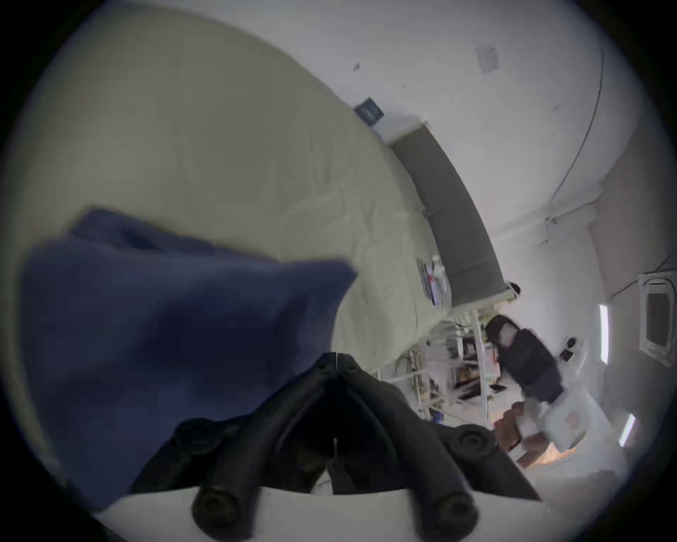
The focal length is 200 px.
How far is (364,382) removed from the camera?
7.8 cm

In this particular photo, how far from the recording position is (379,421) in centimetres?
5.6

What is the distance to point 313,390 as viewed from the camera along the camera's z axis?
77mm

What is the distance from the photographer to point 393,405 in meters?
0.06

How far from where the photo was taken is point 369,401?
0.07 metres

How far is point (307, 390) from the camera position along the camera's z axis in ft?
0.25

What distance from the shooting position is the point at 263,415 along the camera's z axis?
56 mm

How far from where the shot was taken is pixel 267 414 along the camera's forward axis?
0.187ft
